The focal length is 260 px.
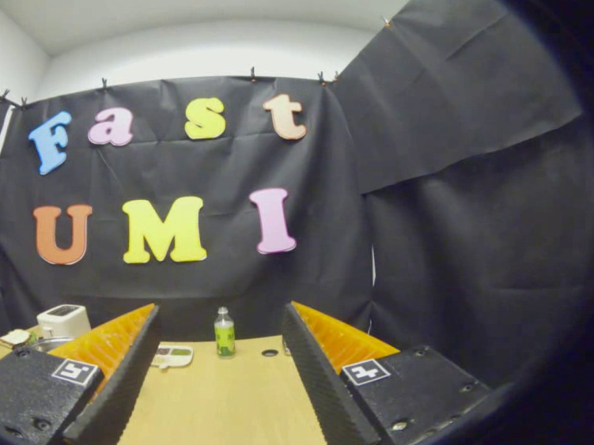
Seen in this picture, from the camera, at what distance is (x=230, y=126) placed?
1.111 m

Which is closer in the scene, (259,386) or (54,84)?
(259,386)

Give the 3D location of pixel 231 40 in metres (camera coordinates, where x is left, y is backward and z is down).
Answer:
(0.409, -1.601, -1.762)

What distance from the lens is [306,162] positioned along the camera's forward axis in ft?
3.717

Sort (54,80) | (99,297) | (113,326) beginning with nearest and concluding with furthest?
(113,326) → (99,297) → (54,80)

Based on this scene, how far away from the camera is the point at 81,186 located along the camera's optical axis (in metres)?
0.798

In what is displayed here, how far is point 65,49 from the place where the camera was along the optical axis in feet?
3.551

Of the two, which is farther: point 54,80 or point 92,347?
point 54,80

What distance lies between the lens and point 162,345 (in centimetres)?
71.6

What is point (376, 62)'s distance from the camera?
0.901m

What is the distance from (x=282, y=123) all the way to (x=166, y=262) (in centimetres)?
91.1

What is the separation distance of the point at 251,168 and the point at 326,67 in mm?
1428

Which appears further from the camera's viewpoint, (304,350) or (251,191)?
(251,191)

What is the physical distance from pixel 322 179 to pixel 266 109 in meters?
0.485

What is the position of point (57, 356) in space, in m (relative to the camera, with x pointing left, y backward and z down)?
(0.083, -0.050, 0.063)

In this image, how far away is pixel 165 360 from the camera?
62.5cm

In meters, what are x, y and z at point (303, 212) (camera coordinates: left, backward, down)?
(-0.029, -1.120, -0.050)

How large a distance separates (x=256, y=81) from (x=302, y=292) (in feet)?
4.115

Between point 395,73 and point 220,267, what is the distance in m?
1.176

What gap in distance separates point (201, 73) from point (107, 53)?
122.1 cm

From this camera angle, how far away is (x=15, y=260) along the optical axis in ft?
1.867

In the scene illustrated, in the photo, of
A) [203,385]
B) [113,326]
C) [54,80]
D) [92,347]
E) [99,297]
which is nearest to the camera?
[92,347]

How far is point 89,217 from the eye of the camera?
0.809 m
